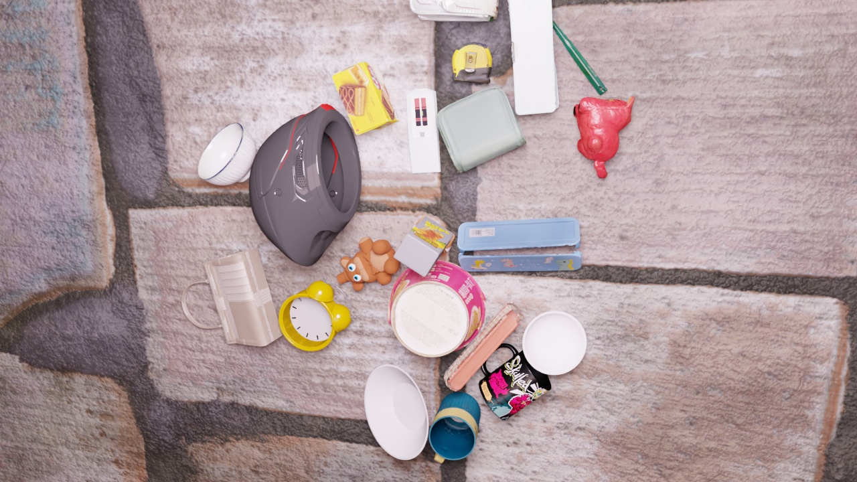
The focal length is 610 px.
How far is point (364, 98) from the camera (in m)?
1.000
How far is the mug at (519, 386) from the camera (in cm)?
108.9
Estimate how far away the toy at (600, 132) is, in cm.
97.0
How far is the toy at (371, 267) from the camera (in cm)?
110.4
